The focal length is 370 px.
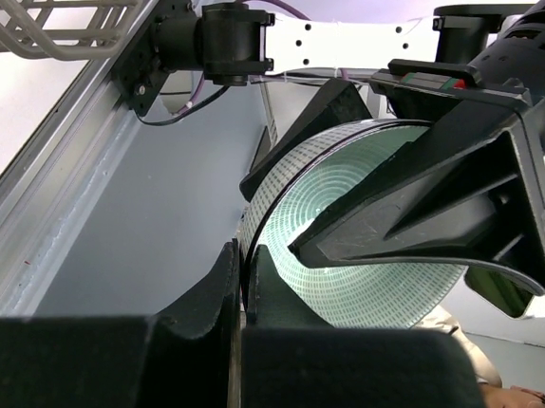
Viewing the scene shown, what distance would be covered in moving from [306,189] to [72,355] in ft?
0.403

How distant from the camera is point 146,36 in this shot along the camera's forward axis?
432mm

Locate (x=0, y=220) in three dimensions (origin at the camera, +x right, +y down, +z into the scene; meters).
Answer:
(-0.224, 0.014, 0.298)

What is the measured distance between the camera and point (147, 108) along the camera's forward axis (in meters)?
0.456

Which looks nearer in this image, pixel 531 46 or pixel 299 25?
pixel 531 46

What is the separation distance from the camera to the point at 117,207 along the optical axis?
17.08 inches

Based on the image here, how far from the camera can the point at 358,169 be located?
0.149 metres

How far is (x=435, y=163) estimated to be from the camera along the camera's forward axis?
125 millimetres

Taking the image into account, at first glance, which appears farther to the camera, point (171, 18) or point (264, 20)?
point (171, 18)

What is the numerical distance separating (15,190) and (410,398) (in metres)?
0.361

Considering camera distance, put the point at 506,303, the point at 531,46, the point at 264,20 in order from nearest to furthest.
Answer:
1. the point at 531,46
2. the point at 506,303
3. the point at 264,20

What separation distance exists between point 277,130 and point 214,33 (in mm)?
683

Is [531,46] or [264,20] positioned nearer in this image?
[531,46]

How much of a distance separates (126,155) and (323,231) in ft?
1.208

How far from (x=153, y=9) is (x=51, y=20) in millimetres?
149

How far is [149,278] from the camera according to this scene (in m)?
0.519

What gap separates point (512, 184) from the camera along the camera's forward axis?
137 millimetres

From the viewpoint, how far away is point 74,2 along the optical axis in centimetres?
20.2

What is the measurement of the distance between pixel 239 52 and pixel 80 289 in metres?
0.308

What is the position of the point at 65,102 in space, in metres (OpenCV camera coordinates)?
(-0.197, -0.097, 0.348)

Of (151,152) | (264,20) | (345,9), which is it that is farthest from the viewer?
(345,9)

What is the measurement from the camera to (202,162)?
2.083ft

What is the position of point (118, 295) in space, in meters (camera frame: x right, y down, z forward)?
(-0.192, 0.114, 0.455)
